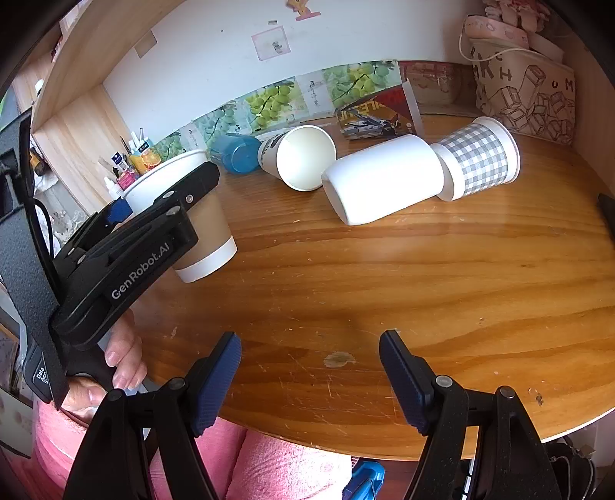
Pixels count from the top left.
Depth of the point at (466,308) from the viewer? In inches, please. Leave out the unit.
5.1
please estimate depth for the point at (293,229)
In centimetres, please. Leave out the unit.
22.2
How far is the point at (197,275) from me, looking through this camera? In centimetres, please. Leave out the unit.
14.7
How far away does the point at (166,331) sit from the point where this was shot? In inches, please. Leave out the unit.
7.7
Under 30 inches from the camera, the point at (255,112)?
Yep.
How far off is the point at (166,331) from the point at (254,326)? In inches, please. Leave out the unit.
4.1
